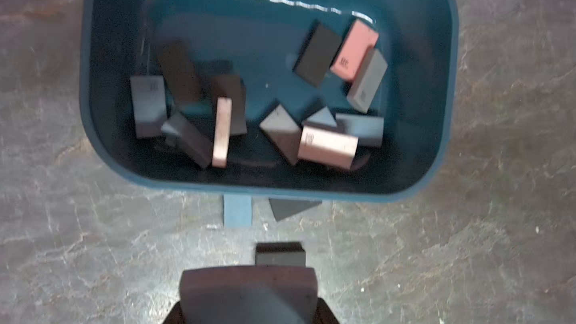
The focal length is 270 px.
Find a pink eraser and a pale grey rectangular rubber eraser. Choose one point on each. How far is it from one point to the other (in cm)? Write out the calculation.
Pink eraser: at (360, 40), depth ~ 23.6 cm
Pale grey rectangular rubber eraser: at (374, 65), depth ~ 23.2 cm
Difference in the image plane ~ 2.4 cm
Depth difference = 23.6 - 23.2 = 0.4 cm
Straight-line distance = sqrt(difference in the image plane**2 + depth difference**2) = sqrt(2.4**2 + 0.4**2) = 2.4 cm
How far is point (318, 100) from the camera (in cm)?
24.2
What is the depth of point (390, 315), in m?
0.266
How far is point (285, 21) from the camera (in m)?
0.234
